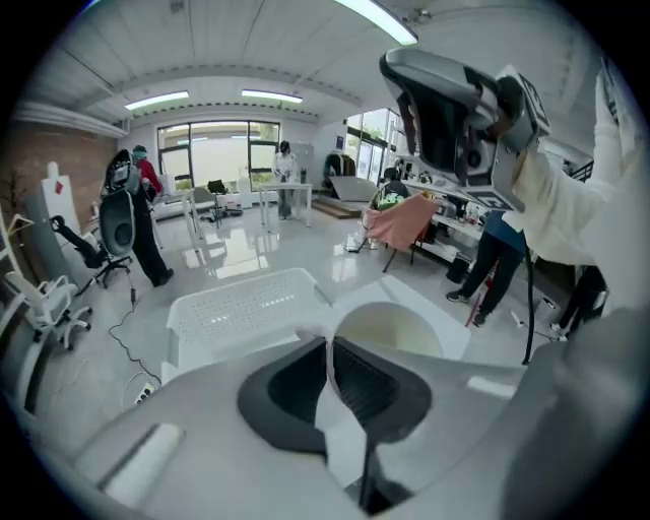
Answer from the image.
Comparing how far the spot at pixel <200, 269> and the spot at pixel <205, 225> are from the camera, the farther is the spot at pixel <205, 225>.
By my estimate, the spot at pixel <245, 237> is 2.23 m from the camera.
The z-distance from the camera to the spot at pixel <308, 120> is 3.72 m.
By my estimate, the spot at pixel <287, 253> is 1.91 m from the camera.
